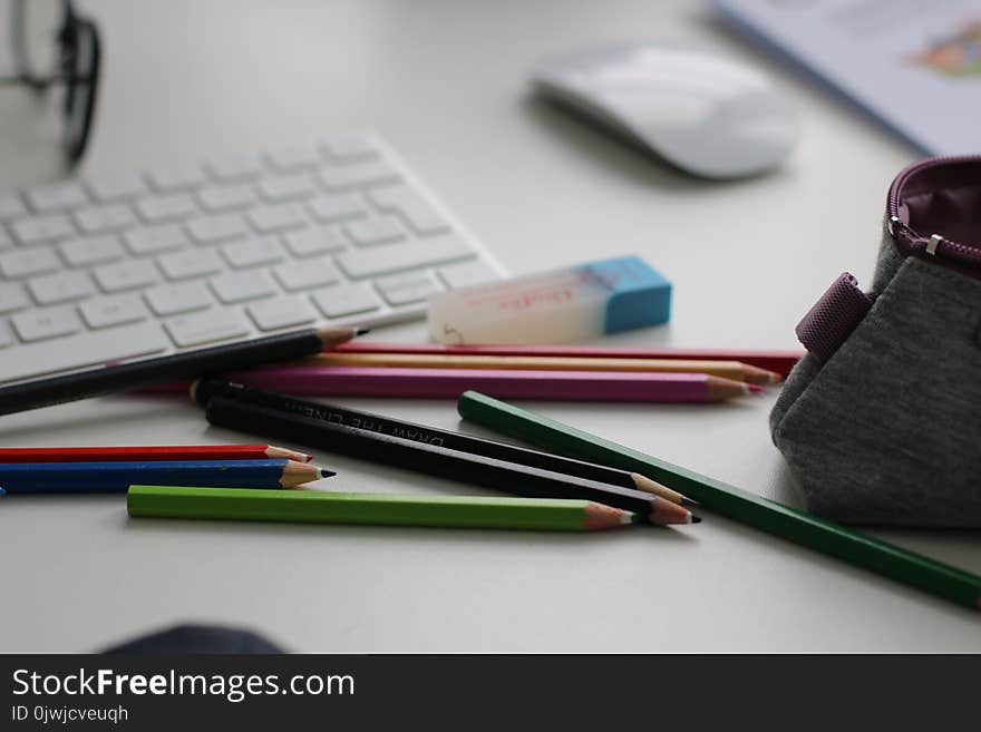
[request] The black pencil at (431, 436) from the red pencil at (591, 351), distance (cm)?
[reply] 5.9 cm.
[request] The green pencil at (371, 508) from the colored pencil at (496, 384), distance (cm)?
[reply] 5.9 cm.
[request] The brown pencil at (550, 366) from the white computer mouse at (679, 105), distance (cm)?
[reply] 15.2 cm.
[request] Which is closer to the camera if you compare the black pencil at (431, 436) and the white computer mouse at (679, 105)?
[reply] The black pencil.
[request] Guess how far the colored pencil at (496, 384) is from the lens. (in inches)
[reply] 18.5 in.
